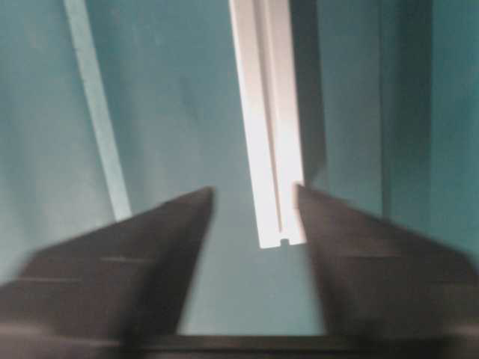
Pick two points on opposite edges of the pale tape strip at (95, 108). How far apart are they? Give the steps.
Actual size ≈ 1.2 cm
Edges: (89, 110), (107, 106)
Size in pixels = √((107 − 89)² + (110 − 106)²) = 18 px
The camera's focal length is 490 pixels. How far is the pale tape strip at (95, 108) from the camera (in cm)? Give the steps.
Distance = focal length × actual size / size in pixels = 490 × 1.2 / 18 = 32.7 cm
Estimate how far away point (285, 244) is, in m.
0.349
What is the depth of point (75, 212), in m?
0.336
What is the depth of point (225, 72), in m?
0.303
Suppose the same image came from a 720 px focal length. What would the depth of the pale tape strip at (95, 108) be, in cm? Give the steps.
Distance = focal length × actual size / size in pixels = 720 × 1.2 / 18 = 48.0 cm
